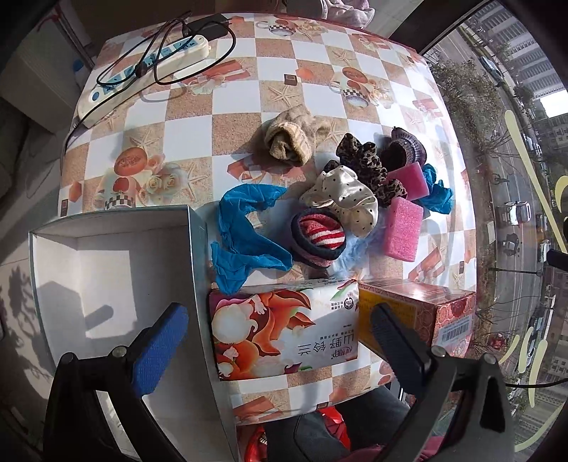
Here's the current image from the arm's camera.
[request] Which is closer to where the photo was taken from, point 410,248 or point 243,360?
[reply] Point 243,360
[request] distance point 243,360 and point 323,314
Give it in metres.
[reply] 0.091 meters
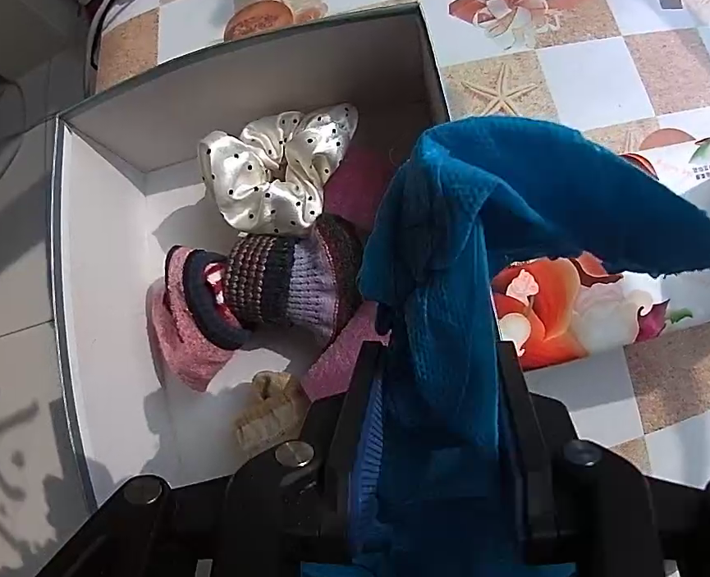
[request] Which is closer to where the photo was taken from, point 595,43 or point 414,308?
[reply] Point 414,308
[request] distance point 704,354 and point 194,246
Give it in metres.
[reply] 0.328 meters
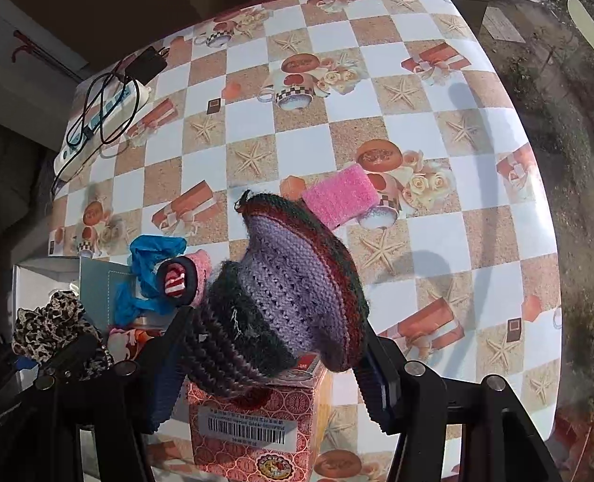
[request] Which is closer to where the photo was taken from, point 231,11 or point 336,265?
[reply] Point 336,265
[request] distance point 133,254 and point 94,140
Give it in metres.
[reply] 0.249 meters
